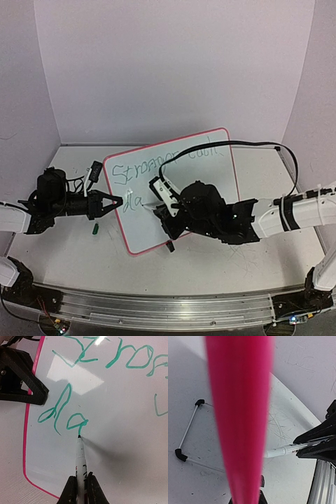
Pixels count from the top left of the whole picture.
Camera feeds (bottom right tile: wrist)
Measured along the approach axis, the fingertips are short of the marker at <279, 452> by 6.2 cm.
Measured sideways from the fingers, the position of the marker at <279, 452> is 3.0 cm to the right.
